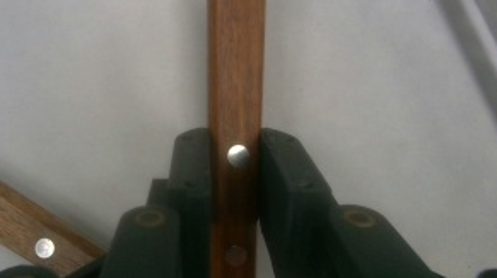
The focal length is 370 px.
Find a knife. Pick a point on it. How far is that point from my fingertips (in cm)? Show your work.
Where the fingertips would meet: at (230, 154), depth ≈ 11.2 cm
Knife: at (236, 81), depth ≈ 8.4 cm
Forward = object depth - fingertip depth = 8.4 - 11.2 = -2.8 cm
Right of the fingertips ≈ -0.1 cm
Down from the fingertips ≈ -1.8 cm
Straight-line distance = √(forward² + right² + down²) = √((-2.8)² + (-0.1)² + (-1.8)²) = 3.3 cm
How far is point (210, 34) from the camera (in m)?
0.08
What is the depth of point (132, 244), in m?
0.06
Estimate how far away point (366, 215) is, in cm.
6.8
